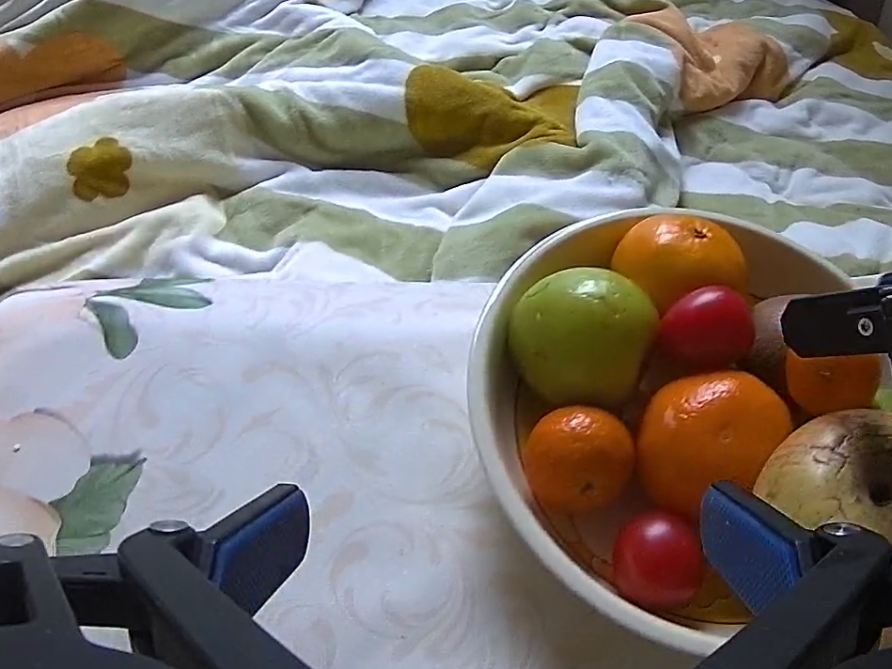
1. To put the green apple at the image centre by sliding the object itself, should it move left or right?
Left.
2. Suppose I mirror this picture across its horizontal axis. Would the green apple then appear on the right or left?
Right.
3. Suppose the red tomato @ 706,324 gets towed away from the blemished brown-green fruit @ 867,477. Which side of the red tomato @ 706,324 is at the back, right or left?
Right.
4. Would the blemished brown-green fruit @ 867,477 be in the half of this photo touching the neighbouring image if the neighbour went on the right?
Yes.
5. Which side of the floral cloth @ 241,391 would you tap to send it toward the middle of the picture, left or right?
Left.
